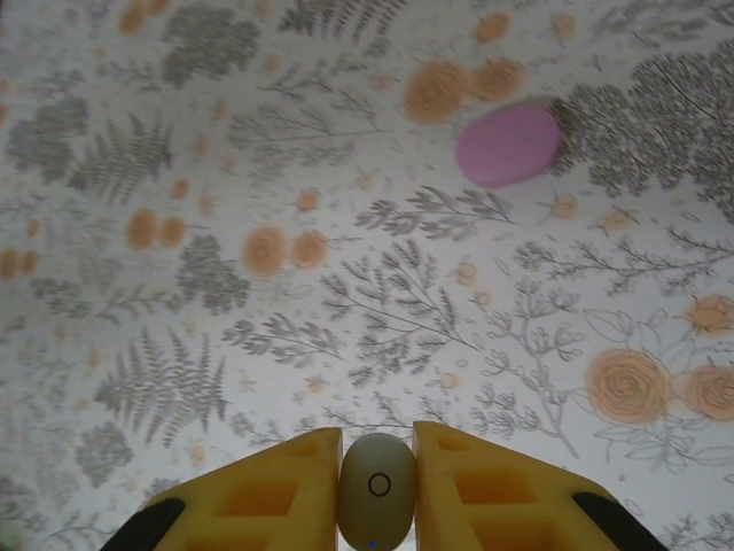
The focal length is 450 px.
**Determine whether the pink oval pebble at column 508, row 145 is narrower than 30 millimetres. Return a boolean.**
false

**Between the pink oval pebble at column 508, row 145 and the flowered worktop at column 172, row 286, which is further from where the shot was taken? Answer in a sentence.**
When the flowered worktop at column 172, row 286 and the pink oval pebble at column 508, row 145 are compared by camera distance, the farther is the flowered worktop.

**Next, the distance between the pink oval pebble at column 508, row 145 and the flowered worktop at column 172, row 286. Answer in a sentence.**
The distance of the pink oval pebble at column 508, row 145 from the flowered worktop at column 172, row 286 is about 29.7 centimetres.

